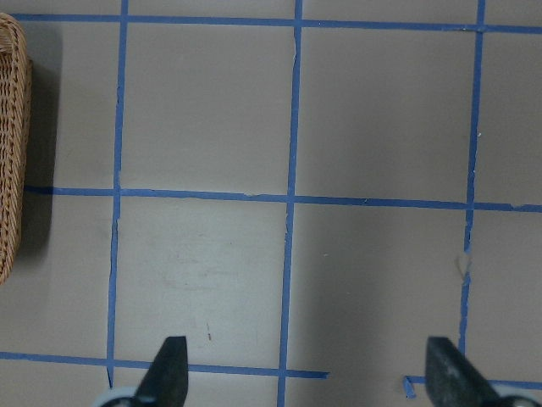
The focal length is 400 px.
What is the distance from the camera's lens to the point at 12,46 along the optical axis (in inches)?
18.75

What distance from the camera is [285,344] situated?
53.8cm

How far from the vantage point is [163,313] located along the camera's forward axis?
21.36 inches

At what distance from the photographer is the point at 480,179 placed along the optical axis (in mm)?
516

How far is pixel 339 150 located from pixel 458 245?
7.92 inches

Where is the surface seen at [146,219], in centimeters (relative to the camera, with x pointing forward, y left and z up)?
(53.8, 17.9, -2.3)

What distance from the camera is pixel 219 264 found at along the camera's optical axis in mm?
537

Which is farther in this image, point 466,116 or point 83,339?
point 83,339

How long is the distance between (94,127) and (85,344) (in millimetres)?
299

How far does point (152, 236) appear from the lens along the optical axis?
0.539 metres

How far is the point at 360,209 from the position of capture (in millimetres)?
525

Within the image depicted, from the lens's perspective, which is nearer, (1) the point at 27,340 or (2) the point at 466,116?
(2) the point at 466,116

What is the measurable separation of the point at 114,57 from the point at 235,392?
480mm

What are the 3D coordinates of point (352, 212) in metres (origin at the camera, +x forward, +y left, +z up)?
(0.526, -0.099, -0.013)

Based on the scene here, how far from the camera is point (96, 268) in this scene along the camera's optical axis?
54.3 cm

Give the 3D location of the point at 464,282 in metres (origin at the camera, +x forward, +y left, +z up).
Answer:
(0.524, -0.247, -0.107)

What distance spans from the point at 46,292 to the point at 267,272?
308mm

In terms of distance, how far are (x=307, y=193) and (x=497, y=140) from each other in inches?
10.02

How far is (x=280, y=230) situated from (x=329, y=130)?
147 mm

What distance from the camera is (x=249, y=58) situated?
0.519 meters
